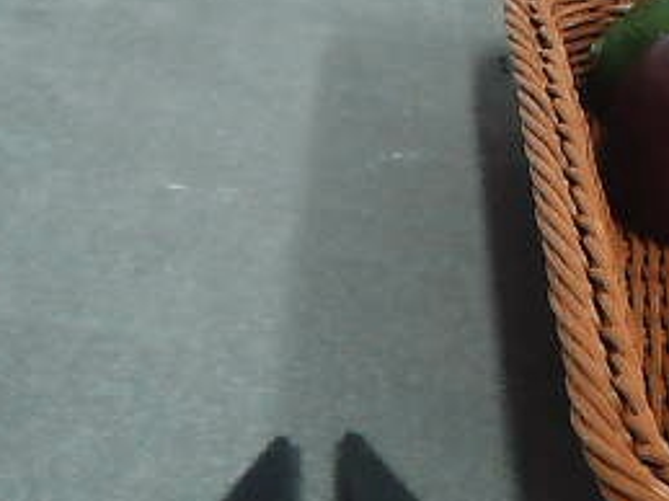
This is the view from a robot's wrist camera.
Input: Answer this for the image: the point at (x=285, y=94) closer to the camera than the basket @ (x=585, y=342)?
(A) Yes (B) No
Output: B
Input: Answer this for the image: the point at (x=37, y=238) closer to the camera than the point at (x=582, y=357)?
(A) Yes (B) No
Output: B
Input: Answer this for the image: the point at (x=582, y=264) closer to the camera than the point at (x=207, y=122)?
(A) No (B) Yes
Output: B
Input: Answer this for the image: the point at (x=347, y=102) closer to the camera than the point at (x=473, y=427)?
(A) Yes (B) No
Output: B
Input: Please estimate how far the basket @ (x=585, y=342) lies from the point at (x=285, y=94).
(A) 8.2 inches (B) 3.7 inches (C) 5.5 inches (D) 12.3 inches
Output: A
